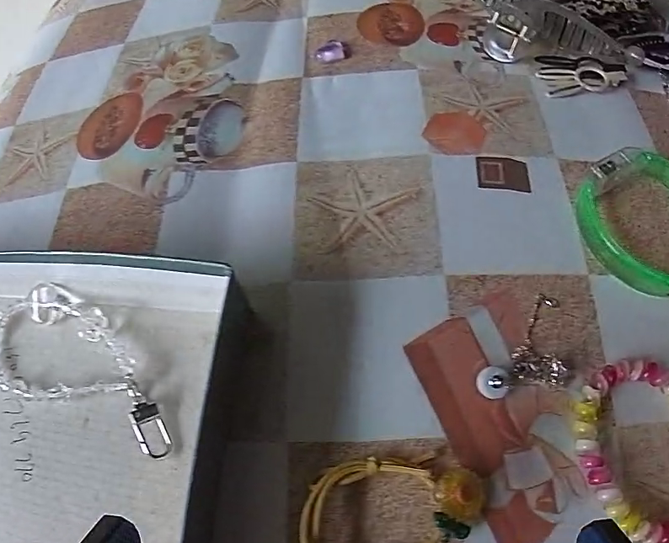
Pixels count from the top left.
Pixel (50, 304) is further than pixel (221, 266) by how much?
2.8 cm, approximately.
Range to the dark open box @ (216, 386)?
Around 16.8 cm.
How far off is pixel (213, 466) from whoever took this picture?
I'd say 16.7 cm.
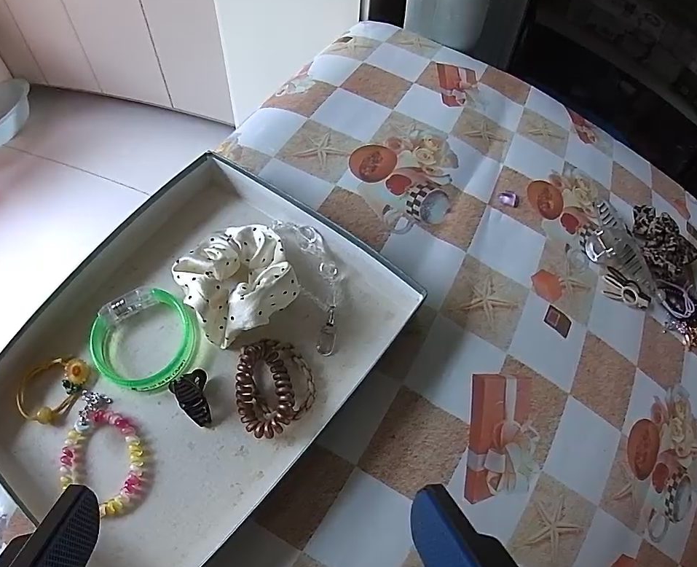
Range to the small purple bead @ (507, 197)?
Around 41.7 cm.
How far off is the white dotted scrunchie @ (239, 282) from whoever took this picture?
I'd say 29.9 cm.
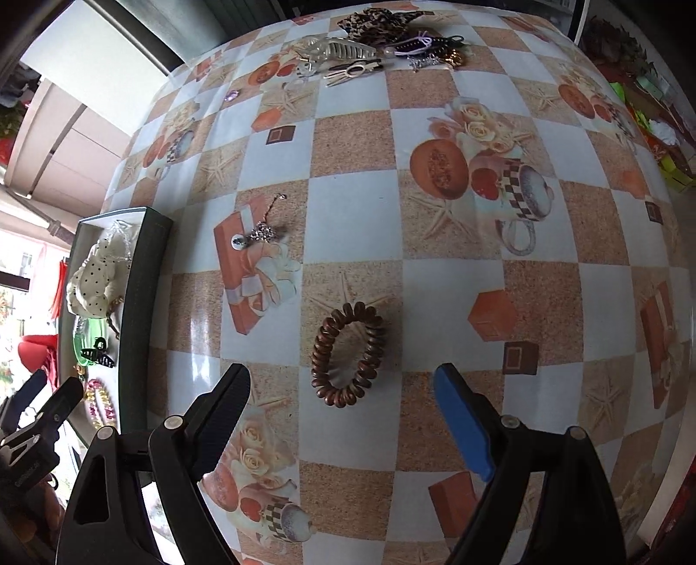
Range to the pearl bead @ (258, 232)?
Around 18.6 cm.
How far off is the checkered fruit-and-starfish tablecloth @ (357, 147) from whoever took this picture?
I'd say 17.9 cm.
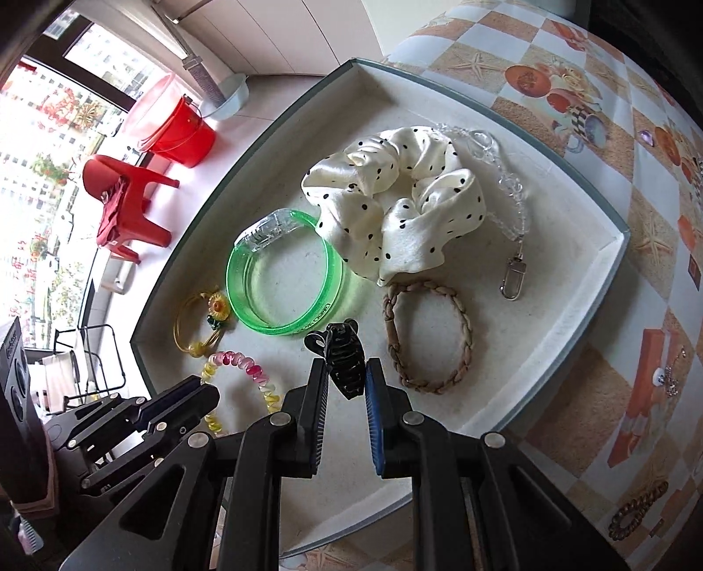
Range to the clasp @ (514, 278)?
Around 12.2 cm.
How far off is the polka-dot scrunchie @ (396, 215) from whoever took this picture?
I'd say 10.3 cm.
